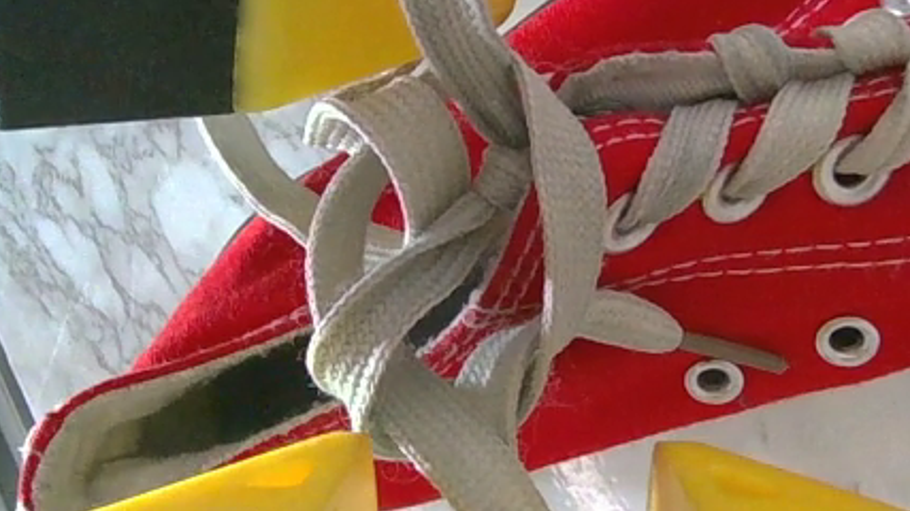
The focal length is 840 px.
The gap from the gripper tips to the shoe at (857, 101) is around 6 cm.
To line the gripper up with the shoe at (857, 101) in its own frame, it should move 4 cm to the right and 4 cm up.
